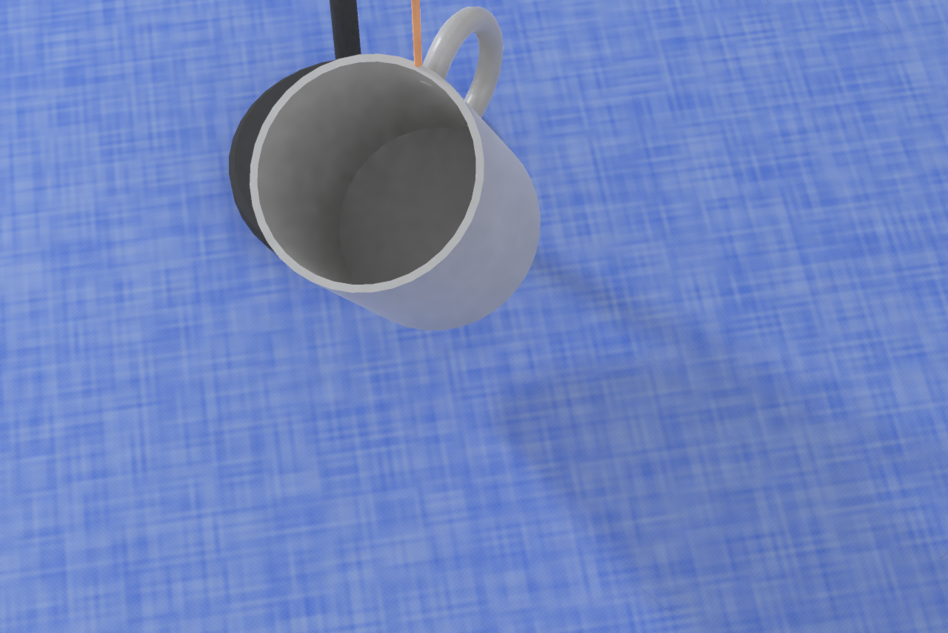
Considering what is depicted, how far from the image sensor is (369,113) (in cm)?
76.3

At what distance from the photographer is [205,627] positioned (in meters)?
0.77

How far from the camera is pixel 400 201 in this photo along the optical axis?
0.80 metres

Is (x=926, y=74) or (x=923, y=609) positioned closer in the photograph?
(x=923, y=609)

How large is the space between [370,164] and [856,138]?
0.815 feet

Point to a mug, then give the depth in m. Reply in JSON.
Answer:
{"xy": [399, 184], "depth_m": 0.801}

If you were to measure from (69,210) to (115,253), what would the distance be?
0.113ft

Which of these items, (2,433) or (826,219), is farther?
(826,219)

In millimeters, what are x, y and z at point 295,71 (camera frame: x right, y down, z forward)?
(-88, -121, 924)

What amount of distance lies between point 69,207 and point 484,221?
0.879 ft

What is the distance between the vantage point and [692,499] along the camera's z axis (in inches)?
31.55

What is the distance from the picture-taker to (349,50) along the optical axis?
80.7cm

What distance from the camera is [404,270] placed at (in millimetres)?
796

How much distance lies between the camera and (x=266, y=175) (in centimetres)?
71.1

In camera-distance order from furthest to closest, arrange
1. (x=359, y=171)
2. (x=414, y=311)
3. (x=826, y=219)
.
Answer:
1. (x=826, y=219)
2. (x=359, y=171)
3. (x=414, y=311)

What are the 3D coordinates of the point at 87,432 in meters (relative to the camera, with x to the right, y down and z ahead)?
(-0.169, 0.051, 0.819)

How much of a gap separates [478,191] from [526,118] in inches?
9.18

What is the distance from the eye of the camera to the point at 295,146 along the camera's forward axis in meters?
0.73
